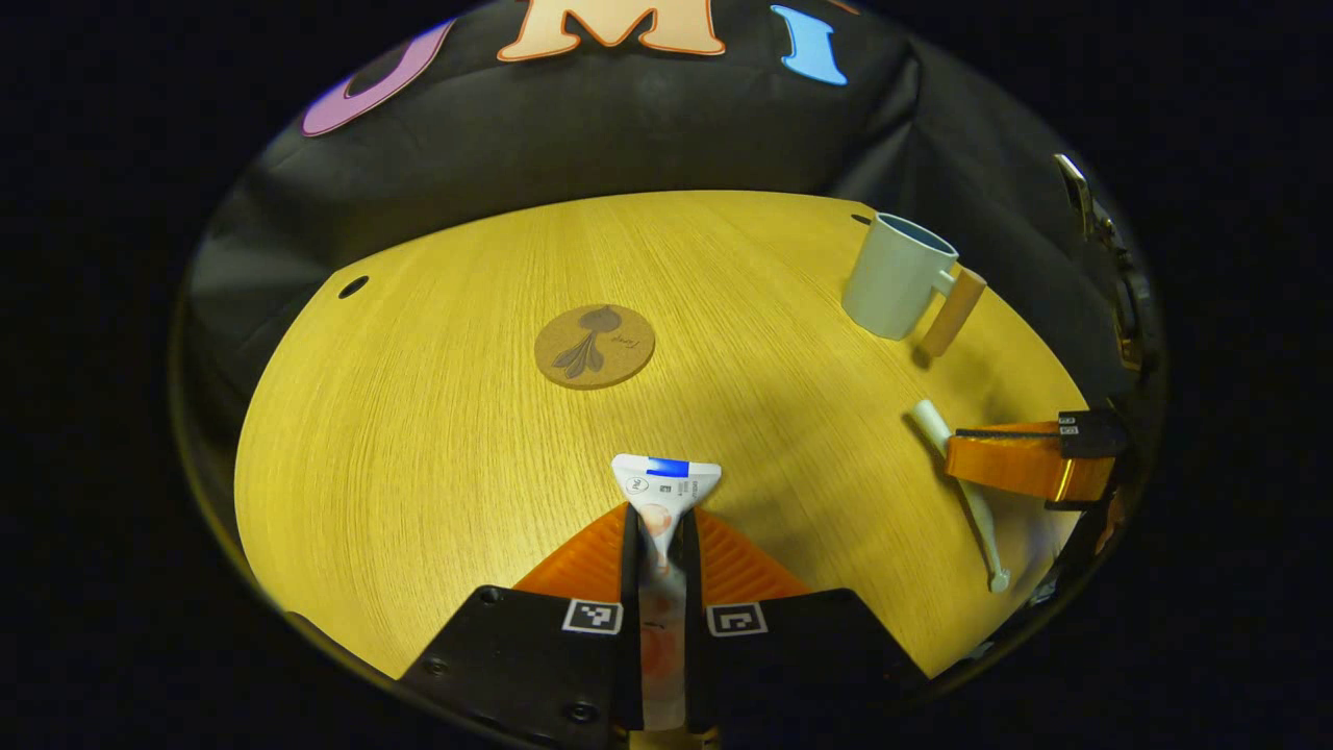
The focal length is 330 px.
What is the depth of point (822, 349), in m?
0.225
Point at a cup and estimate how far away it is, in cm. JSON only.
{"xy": [904, 261], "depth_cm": 17.6}
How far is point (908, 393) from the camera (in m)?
0.198
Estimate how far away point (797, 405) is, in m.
0.191
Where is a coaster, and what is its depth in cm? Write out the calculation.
Position in the image: (595, 345)
Edges: (537, 359), (653, 333)
Apparent size = sqrt((653 - 537)^2 + (359 - 333)^2) = 119 px
Real size ≈ 8.2 cm
Distance = focal length * real size / apparent size = 330 * 8.2 / 119 = 22.7 cm
